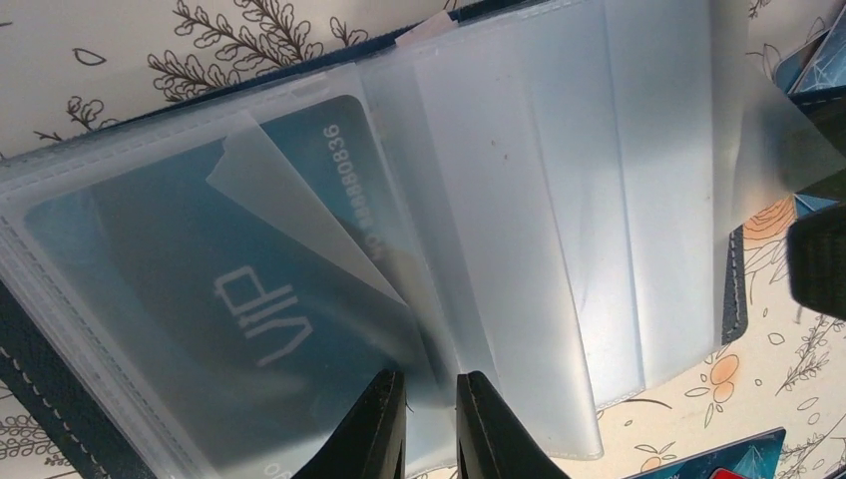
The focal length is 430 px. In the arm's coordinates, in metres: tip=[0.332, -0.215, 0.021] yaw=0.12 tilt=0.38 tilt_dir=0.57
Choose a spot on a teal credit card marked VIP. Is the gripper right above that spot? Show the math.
Teal credit card marked VIP: pixel (200, 288)
Going straight down, the gripper lands at: (432, 392)
Gap right in the picture: about -0.042 m
Gap up in the picture: about 0.031 m
Picture right, in the arm's axes = (cos(yaw), sin(yaw)) = (cos(0.12), sin(0.12)) = (0.993, 0.120)
Picture up, in the arm's axes = (-sin(yaw), cos(yaw)) = (-0.120, 0.993)
Move = gap right * picture right + gap up * picture up = -0.042 * (0.993, 0.120) + 0.031 * (-0.120, 0.993) = (-0.045, 0.026) m
Target = tip + move = (0.332, -0.215) + (-0.045, 0.026) = (0.287, -0.189) m
Length of the move = sqrt((-0.045)^2 + 0.026^2) = 0.052 m
Lined up (within 0.02 m)? 0.052 >= 0.02, so no
